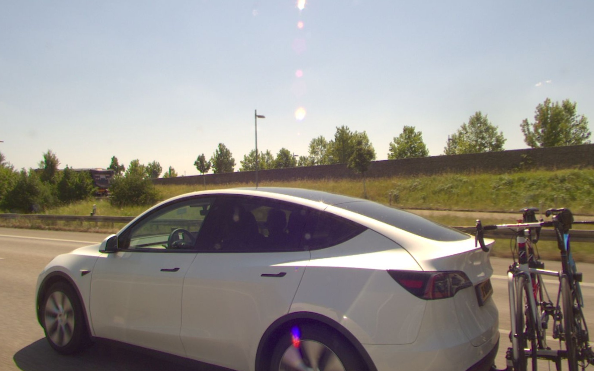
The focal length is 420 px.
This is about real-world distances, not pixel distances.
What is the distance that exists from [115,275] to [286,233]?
5.41ft

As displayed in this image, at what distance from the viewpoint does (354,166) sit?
3735 cm

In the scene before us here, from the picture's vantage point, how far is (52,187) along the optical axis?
35.6 m

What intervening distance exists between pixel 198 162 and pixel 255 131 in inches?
1017

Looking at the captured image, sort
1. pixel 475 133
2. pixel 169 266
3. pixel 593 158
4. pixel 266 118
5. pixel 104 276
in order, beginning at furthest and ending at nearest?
pixel 475 133
pixel 593 158
pixel 266 118
pixel 104 276
pixel 169 266

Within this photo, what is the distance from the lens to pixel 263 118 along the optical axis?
28253 mm

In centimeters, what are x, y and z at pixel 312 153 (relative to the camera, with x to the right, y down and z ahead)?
(281, -554, 7829)

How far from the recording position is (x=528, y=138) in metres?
34.5

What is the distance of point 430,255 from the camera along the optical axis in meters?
2.57

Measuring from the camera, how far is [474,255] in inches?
97.5

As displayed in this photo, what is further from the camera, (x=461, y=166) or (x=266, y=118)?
(x=461, y=166)

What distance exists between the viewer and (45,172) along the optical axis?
3652cm

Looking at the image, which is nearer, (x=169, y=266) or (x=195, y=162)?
(x=169, y=266)

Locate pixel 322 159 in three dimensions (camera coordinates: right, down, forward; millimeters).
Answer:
(4147, -4050, 68670)

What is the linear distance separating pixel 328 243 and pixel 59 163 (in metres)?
39.9

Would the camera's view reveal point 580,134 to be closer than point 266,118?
No

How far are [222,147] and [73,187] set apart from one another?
3146 centimetres

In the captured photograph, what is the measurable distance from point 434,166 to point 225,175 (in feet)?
100

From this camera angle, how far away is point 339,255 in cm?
271

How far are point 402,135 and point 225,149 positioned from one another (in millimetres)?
28118

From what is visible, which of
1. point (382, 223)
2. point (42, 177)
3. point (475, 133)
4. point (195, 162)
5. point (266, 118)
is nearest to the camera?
point (382, 223)

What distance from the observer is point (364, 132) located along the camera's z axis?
7423 cm

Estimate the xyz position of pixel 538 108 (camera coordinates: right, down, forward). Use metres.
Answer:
(19.91, -6.09, 35.29)
